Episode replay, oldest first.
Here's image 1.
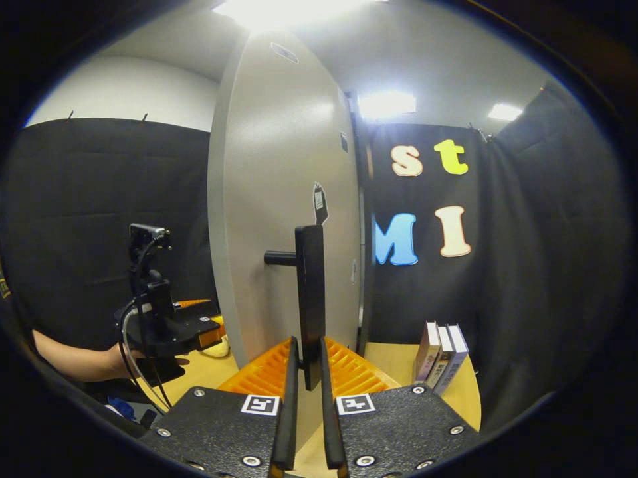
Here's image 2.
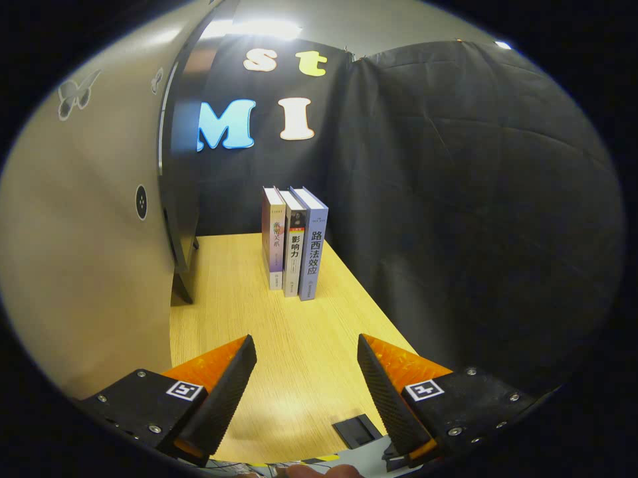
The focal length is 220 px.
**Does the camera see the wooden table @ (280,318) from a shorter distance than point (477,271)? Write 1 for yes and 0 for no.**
1

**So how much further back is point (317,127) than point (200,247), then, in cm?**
43cm

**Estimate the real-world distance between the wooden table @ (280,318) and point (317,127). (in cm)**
109cm

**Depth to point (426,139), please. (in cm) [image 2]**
70cm

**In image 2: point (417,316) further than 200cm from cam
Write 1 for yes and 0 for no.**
0

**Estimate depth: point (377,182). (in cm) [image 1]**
116cm

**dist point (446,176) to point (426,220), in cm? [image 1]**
39cm

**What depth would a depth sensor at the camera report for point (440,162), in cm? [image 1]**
113cm

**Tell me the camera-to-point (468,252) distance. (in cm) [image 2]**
62cm

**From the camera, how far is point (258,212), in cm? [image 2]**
103cm

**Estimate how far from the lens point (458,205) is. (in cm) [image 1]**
103cm

